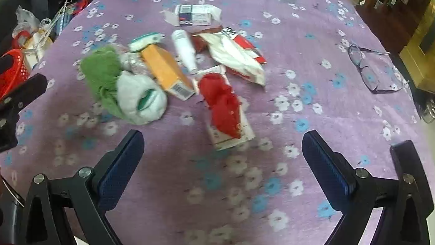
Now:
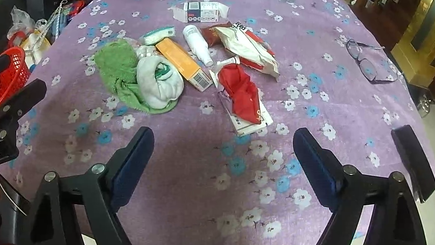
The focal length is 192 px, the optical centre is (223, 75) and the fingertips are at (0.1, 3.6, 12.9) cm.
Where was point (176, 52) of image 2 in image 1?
[158, 60]
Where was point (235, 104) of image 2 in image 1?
[214, 117]
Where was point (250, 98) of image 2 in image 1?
[231, 110]
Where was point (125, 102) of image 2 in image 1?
[107, 109]
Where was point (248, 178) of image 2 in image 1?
[222, 195]
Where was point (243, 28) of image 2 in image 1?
[233, 33]
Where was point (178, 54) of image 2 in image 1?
[159, 62]
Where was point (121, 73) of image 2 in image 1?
[104, 81]
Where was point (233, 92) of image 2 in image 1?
[213, 104]
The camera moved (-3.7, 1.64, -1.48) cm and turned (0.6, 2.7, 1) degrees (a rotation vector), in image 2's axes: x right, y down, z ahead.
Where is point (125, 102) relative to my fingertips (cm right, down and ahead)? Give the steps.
Match in image 1: (107, 109)
Lens distortion: too large to triangulate
Estimated depth: about 24.3 cm
Right of the camera: about -13.9 cm
Down from the camera: about 3.8 cm
From the fingertips = (right, down, depth) - fingertips = (-13.9, 3.8, 24.3) - (0.1, 3.6, 12.9) = (-14.0, 0.2, 11.4) cm
Between the fingers? no
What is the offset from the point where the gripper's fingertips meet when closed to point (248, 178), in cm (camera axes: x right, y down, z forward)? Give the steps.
Match in image 1: (222, 195)
Lens distortion: too large to triangulate
Estimated depth: about 20.0 cm
Right of the camera: about 2.9 cm
Down from the camera: about 12.1 cm
From the fingertips = (right, down, depth) - fingertips = (2.9, 12.1, 20.0) - (0.1, 3.6, 12.9) = (2.8, 8.5, 7.1) cm
Between the fingers? no
